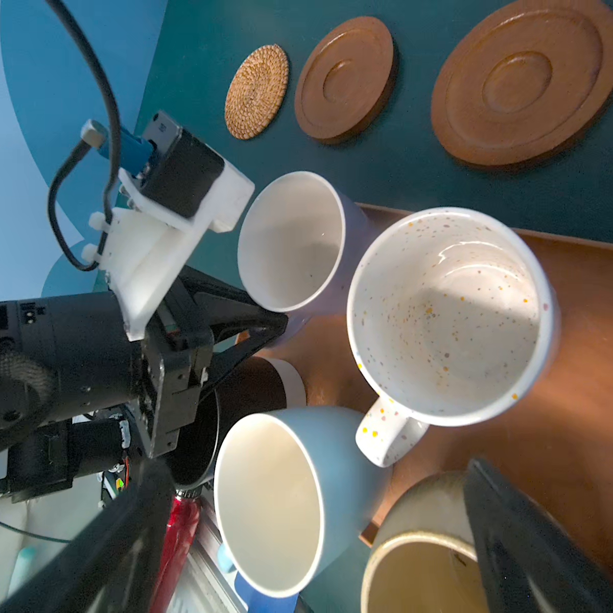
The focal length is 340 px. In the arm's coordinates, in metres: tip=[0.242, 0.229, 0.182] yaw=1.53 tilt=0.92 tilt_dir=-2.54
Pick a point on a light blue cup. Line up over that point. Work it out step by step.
Light blue cup: at (301, 488)
Where the gripper would land: (465, 413)
Offset right in the picture ~ -0.104 m
Offset up in the picture ~ -0.050 m
Picture right, in the arm's axes = (cos(yaw), sin(yaw)) = (cos(1.53), sin(1.53)) = (0.041, 0.999)
Picture up, in the arm's axes = (-sin(yaw), cos(yaw)) = (-0.999, 0.041)
Move = offset right * picture right + offset up * picture up = -0.104 * (0.041, 0.999) + (-0.050) * (-0.999, 0.041) = (0.046, -0.106) m
New position = tip + move = (0.242, 0.229) + (0.046, -0.106) = (0.288, 0.123) m
Distance to move = sqrt(0.046**2 + (-0.106)**2) = 0.116 m
Lined up already (within 0.02 m)? 0.116 >= 0.02, so no
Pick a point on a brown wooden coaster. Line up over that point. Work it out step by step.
Brown wooden coaster: at (349, 73)
Where the gripper would land: (465, 413)
Offset right in the picture ~ -0.072 m
Offset up in the picture ~ 0.279 m
Picture right, in the arm's axes = (cos(yaw), sin(yaw)) = (cos(1.53), sin(1.53)) = (0.041, 0.999)
Picture up, in the arm's axes = (-sin(yaw), cos(yaw)) = (-0.999, 0.041)
Move = offset right * picture right + offset up * picture up = -0.072 * (0.041, 0.999) + 0.279 * (-0.999, 0.041) = (-0.282, -0.060) m
New position = tip + move = (0.242, 0.229) + (-0.282, -0.060) = (-0.040, 0.169) m
Distance to move = sqrt((-0.282)**2 + (-0.060)**2) = 0.288 m
Lined up already (within 0.02 m)? 0.288 >= 0.02, so no
